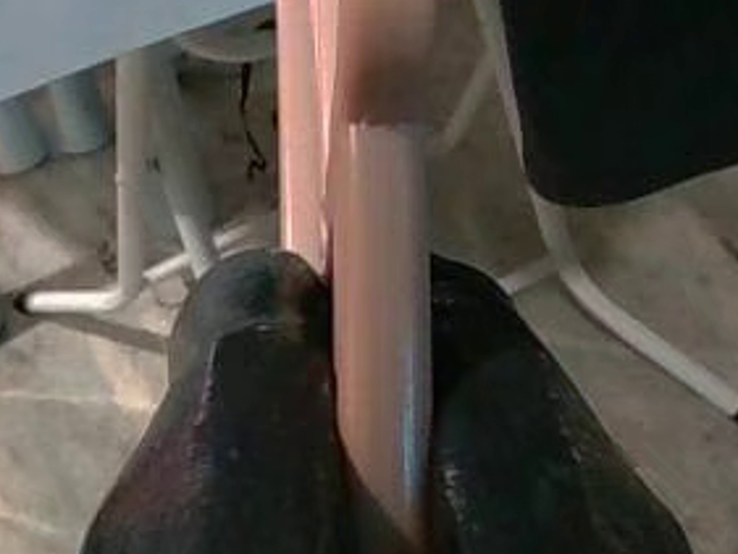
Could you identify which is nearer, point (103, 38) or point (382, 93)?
point (382, 93)

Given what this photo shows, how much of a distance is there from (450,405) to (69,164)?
4.539ft

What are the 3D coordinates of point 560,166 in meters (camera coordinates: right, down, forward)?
(0.074, -0.044, 0.425)

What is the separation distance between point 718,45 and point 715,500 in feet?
2.270

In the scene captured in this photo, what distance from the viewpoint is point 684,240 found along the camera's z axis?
1236 mm

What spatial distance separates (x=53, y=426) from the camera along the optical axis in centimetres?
107.6

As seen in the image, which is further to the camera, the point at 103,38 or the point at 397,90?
the point at 103,38

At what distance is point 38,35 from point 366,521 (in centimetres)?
25.8

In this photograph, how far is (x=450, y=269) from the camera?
8.3 centimetres

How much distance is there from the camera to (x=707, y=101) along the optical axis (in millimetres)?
412

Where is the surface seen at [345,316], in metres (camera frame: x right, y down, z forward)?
(-0.002, 0.003, 0.068)

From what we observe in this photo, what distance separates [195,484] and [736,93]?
392 mm

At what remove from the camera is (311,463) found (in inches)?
2.49

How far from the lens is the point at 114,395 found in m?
1.100

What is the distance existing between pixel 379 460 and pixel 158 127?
2.540ft

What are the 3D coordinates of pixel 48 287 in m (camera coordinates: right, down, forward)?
(-0.378, 0.013, 1.218)

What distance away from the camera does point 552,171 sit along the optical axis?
0.430 meters

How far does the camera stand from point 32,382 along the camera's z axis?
1119mm

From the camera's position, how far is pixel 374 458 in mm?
67
